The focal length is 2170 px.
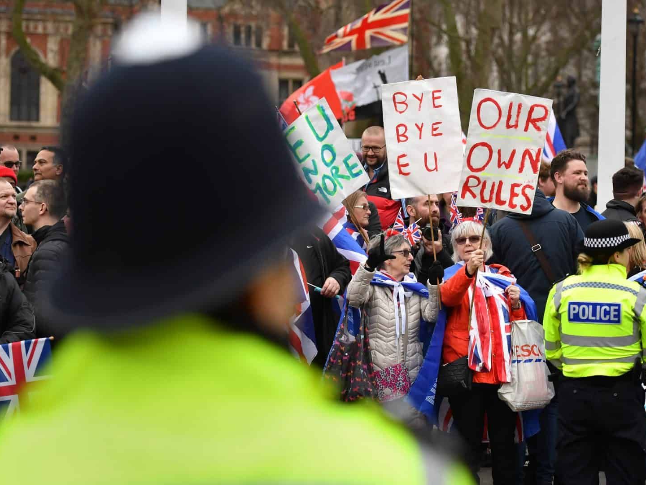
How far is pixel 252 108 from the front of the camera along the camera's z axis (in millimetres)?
2149

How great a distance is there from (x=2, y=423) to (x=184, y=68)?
517 mm

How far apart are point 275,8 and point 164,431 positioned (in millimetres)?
64300

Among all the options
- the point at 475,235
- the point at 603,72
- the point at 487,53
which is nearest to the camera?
the point at 475,235

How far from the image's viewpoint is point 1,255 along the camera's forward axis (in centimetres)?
1393

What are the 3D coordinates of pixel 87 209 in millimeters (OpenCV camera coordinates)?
(-236, -33, 2173)

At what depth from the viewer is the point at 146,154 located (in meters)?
2.08

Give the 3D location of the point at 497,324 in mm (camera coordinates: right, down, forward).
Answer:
(1085, 508, 13471)

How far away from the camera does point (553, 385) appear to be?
1409 cm

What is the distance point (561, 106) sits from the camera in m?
77.1

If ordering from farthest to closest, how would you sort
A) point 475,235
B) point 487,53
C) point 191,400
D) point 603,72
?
point 487,53
point 603,72
point 475,235
point 191,400

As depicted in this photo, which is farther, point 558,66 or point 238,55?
point 558,66

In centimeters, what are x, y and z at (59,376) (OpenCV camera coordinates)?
(-28, 14, 228)

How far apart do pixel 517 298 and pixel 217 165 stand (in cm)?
1163

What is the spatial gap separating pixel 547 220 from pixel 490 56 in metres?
46.7

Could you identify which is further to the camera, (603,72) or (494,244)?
(603,72)

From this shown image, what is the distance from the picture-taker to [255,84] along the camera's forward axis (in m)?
2.19

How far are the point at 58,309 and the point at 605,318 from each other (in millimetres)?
9890

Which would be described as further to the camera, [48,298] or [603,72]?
[603,72]

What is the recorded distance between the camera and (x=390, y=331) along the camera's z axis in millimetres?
13803

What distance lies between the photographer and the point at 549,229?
1484cm

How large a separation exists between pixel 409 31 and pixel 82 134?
6420 centimetres

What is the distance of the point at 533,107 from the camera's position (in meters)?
14.1
